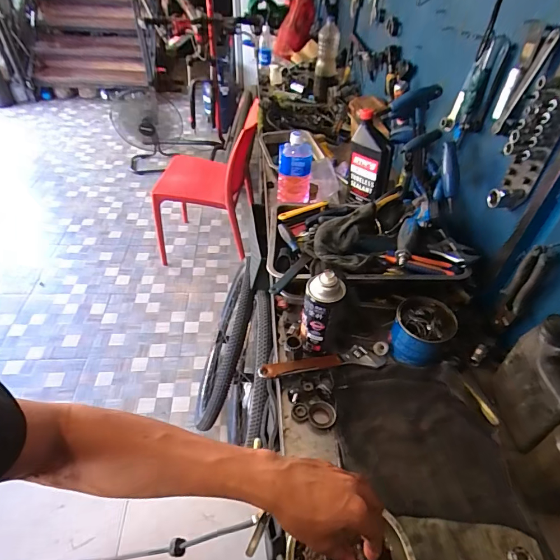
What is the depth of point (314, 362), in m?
0.658
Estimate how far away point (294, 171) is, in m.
0.920
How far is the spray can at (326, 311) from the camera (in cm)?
65.1
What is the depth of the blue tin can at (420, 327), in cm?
67.5
